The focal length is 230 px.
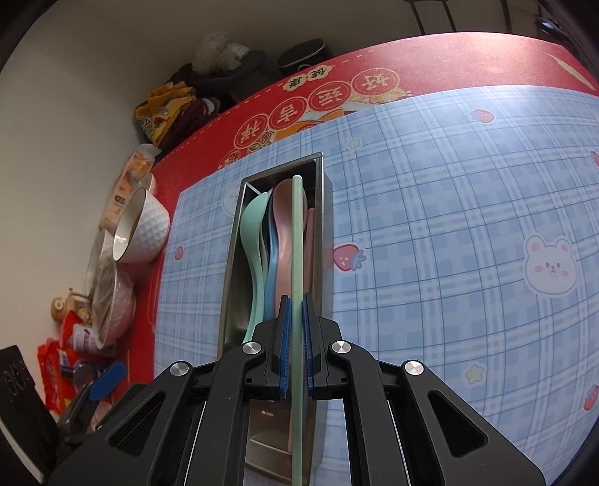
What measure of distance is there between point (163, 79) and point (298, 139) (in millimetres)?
1083

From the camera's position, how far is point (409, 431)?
0.047 metres

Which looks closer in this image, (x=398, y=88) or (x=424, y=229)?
(x=424, y=229)

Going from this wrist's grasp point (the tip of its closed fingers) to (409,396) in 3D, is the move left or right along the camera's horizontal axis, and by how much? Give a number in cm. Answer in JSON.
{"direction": "right", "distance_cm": 3.4}

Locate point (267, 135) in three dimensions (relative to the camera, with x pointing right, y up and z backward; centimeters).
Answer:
(-4.2, 17.0, -31.9)

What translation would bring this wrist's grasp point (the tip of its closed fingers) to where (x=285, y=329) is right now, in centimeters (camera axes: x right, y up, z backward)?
(-0.5, 0.2, 3.6)

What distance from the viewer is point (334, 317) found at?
182mm

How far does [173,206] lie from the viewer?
40.4cm

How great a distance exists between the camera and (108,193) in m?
0.582

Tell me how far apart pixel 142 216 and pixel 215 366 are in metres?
0.341

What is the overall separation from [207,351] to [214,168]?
0.954ft

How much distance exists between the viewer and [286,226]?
211 millimetres

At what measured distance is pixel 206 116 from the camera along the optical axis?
24.94 inches

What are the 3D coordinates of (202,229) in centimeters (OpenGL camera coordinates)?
(-13.6, 2.8, -32.0)

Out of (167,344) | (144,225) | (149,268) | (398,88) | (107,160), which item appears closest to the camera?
(398,88)

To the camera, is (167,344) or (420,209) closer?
(420,209)

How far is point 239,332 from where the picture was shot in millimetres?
199

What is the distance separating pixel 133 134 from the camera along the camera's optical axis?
66.7 centimetres

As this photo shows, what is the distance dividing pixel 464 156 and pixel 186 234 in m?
0.383

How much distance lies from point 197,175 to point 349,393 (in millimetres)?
431

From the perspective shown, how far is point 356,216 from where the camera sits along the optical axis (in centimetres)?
20.2

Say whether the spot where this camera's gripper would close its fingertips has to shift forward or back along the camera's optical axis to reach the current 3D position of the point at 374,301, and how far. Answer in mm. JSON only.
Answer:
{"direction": "forward", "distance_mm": 40}

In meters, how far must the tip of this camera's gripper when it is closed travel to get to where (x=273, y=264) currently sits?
0.079

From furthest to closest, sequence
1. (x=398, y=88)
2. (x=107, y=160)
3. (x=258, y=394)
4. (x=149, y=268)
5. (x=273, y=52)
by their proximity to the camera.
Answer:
(x=273, y=52) → (x=107, y=160) → (x=149, y=268) → (x=398, y=88) → (x=258, y=394)

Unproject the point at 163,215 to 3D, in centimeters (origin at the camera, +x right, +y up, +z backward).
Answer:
(-23.7, 6.0, -36.4)

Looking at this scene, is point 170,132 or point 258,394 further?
point 170,132

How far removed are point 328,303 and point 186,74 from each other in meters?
1.054
